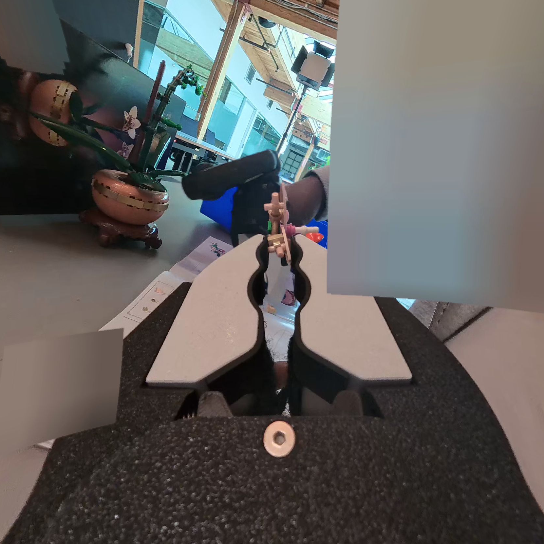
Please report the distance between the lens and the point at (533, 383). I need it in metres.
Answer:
0.185 m
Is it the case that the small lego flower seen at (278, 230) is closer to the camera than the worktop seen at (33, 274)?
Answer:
Yep
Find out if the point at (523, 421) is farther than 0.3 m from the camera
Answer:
Nope
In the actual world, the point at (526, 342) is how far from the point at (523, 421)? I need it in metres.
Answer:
0.063 m
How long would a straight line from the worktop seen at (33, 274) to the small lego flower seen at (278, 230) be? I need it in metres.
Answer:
0.209 m
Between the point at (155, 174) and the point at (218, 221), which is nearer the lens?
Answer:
The point at (155, 174)
